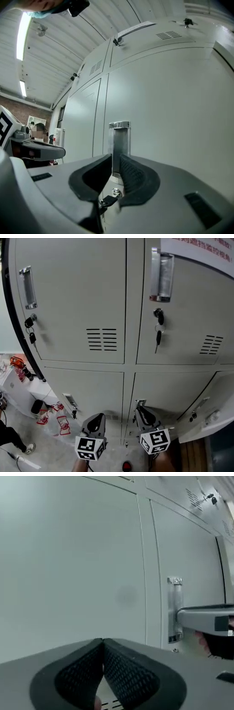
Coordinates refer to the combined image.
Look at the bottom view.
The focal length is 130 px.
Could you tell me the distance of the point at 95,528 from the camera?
14.3 cm

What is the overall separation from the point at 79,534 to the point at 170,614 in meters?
0.178

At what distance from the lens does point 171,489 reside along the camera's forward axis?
0.241m

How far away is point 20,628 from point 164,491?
347 mm

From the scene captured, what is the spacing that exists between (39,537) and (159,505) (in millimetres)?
221

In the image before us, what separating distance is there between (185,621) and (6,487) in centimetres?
30.3

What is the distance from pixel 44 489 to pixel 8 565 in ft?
0.342

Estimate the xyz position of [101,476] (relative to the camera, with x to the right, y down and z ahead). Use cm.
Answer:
(-1.9, -18.0, 15.0)

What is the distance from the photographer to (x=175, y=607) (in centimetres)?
20.7

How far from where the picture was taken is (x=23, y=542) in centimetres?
10.3

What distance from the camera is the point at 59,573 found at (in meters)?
0.122

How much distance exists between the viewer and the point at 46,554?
11.5cm

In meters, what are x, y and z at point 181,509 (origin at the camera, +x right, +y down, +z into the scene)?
(0.153, -0.186, 0.246)

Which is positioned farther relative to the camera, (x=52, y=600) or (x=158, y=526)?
(x=158, y=526)

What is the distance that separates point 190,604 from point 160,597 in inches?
3.31

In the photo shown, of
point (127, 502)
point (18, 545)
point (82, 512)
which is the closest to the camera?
point (18, 545)

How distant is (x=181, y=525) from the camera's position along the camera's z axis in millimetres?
238

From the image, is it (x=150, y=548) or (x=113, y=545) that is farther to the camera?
(x=150, y=548)

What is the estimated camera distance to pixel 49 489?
11.4cm

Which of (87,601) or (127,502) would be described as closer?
(87,601)

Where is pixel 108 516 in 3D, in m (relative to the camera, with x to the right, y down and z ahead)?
(-0.009, -0.103, 0.153)

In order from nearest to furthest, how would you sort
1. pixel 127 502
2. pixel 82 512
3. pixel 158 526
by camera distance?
pixel 82 512 < pixel 127 502 < pixel 158 526

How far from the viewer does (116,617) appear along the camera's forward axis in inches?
6.04
